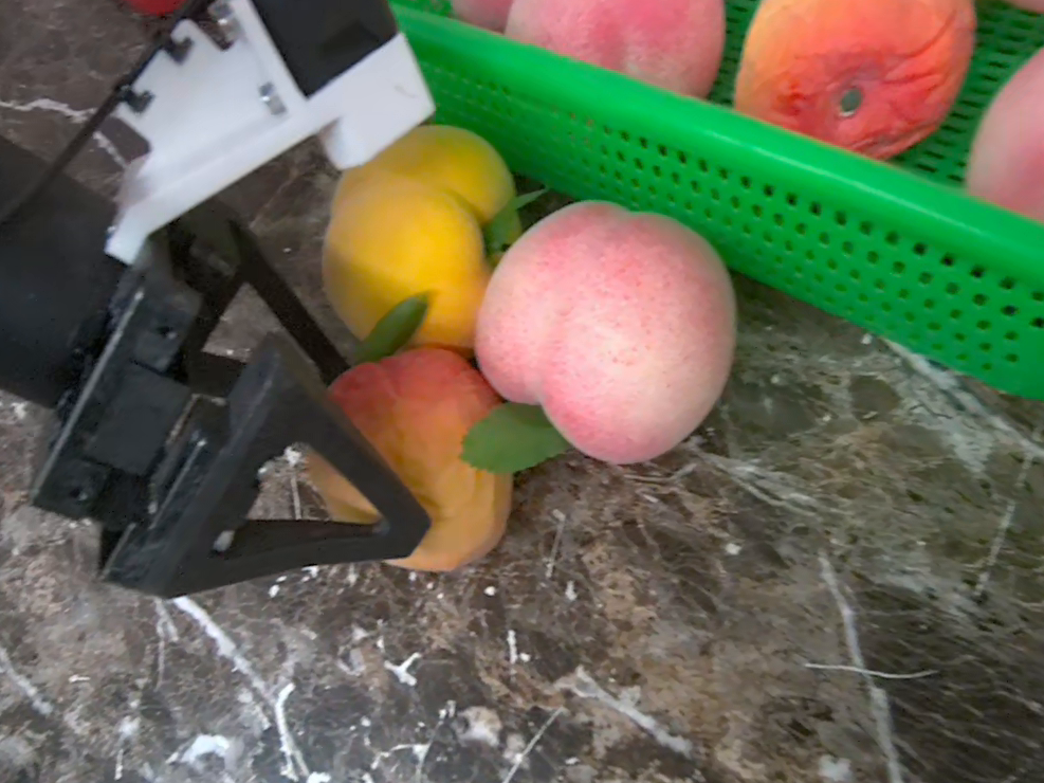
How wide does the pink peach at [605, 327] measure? The pink peach at [605, 327] is roughly 77 mm across.
